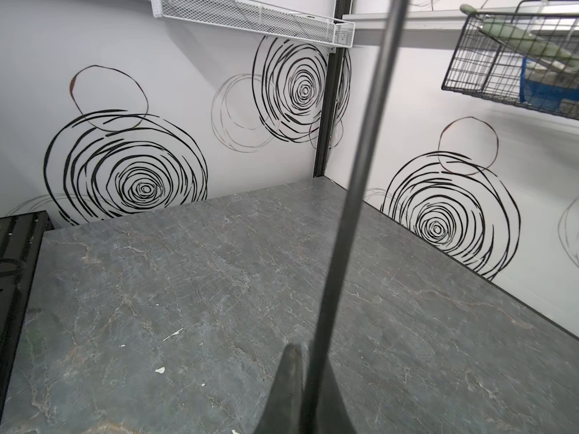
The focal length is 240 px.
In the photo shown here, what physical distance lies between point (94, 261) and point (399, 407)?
20.14 inches

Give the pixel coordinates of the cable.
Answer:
(361, 169)

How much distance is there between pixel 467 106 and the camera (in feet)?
1.608

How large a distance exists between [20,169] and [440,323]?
805 mm

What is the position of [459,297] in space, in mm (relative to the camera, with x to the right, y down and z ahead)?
(318, 139, 435)

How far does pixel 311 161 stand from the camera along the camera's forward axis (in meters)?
0.860

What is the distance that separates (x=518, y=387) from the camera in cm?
31.3

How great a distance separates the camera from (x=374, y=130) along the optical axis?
0.062 metres

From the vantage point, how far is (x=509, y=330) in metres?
0.383

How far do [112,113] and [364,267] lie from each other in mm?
594

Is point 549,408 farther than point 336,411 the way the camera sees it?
Yes

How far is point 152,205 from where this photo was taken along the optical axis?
0.641 metres

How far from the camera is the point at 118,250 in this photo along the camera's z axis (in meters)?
0.464

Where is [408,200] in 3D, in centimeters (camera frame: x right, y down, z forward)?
(32.5, -4.3, 64.3)

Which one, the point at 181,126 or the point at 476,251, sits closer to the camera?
the point at 476,251

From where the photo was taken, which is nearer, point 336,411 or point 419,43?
point 336,411

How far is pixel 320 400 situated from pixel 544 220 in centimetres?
58.6

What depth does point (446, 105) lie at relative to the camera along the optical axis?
52.4 cm
